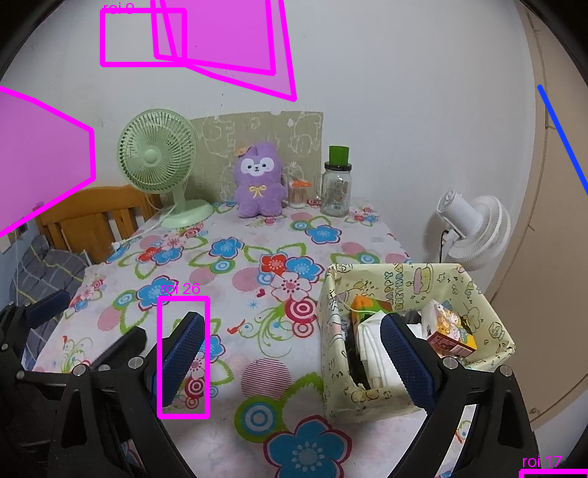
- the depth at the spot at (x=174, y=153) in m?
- approx. 0.433 metres
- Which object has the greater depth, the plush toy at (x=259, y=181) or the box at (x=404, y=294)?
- the plush toy
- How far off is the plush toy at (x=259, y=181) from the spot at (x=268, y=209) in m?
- approx. 0.078 metres
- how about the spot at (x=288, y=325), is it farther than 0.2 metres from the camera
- yes
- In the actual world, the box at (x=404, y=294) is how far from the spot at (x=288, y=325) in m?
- approx. 0.163 metres
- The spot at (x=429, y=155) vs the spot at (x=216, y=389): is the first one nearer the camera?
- no
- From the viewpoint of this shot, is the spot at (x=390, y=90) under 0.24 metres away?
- no
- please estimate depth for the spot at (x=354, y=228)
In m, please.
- approx. 0.551 metres
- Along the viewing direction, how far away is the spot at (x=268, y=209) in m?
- approx. 0.592 metres
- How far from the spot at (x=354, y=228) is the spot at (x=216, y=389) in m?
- approx. 0.468 metres
